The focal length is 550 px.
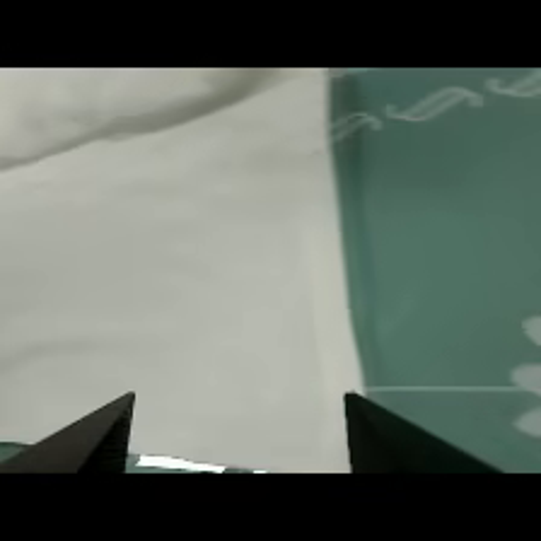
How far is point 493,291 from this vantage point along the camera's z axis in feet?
0.745

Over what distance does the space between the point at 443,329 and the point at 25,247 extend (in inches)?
10.85

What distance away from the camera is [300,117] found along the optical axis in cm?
24.8

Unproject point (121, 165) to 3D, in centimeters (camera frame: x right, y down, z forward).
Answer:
(-6.4, -7.6, 31.2)

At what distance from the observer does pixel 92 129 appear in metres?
0.317

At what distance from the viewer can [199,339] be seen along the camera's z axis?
319 millimetres

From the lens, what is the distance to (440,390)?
252mm

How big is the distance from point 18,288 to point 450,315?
0.293 meters

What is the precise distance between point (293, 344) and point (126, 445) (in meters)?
0.122

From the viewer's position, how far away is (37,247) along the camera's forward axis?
1.219 ft

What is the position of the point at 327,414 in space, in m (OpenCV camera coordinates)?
(0.048, 0.059, 0.289)

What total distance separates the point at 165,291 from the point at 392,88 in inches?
6.44

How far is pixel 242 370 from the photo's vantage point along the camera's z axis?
0.309m

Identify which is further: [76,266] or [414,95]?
[76,266]

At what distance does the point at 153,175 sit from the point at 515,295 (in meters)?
0.188

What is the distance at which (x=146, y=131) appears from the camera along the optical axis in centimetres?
29.7

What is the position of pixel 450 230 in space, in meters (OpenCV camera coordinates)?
(0.089, -0.029, 0.229)

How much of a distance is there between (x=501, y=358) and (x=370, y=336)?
0.183ft

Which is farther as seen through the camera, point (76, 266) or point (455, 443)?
point (76, 266)

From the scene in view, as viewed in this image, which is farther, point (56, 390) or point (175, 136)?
point (56, 390)

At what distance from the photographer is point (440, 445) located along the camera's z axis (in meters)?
0.148
